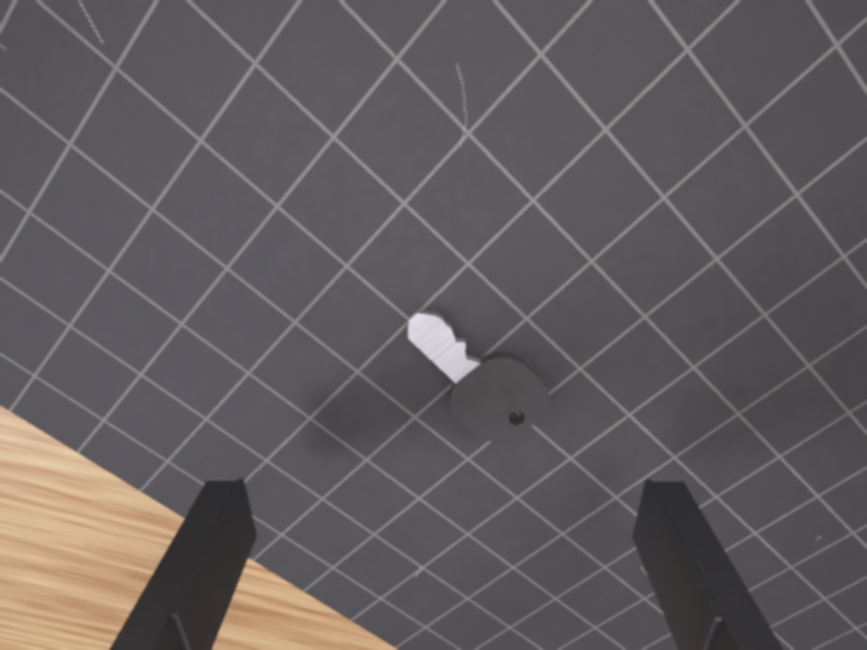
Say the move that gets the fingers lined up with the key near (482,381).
right 0.9 centimetres and up 2.0 centimetres

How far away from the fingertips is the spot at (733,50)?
about 10.2 centimetres

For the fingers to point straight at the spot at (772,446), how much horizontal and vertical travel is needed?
right 8.1 centimetres and up 0.0 centimetres

